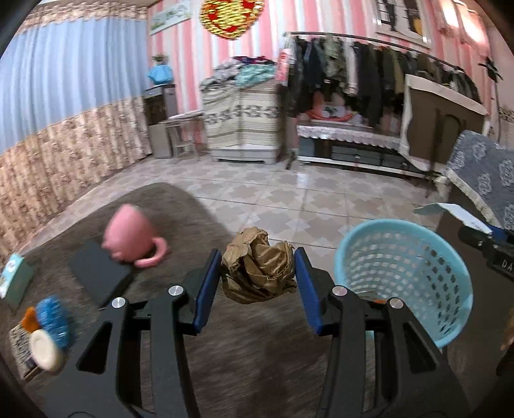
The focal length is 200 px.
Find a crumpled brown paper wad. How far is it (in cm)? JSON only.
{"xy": [259, 268], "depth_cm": 10.4}
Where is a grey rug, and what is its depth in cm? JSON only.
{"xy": [231, 353], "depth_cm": 14.7}
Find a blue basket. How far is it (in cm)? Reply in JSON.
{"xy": [405, 276], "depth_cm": 31.0}
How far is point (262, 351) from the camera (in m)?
0.148
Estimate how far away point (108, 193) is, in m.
1.693
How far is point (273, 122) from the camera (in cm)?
175.7
